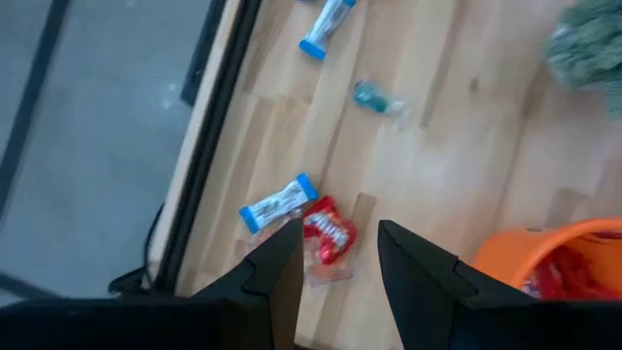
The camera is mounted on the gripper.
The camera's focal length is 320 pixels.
Prompt: The blue-and-white bar seen at (277,203) right or left of gripper?
Response: Left.

Prompt: If the gripper's fingertips can go 120mm, is the red packet seen at (328,236) too far away to reach in a straight line? Write 1 for yes and 0 for no.
Response: 1

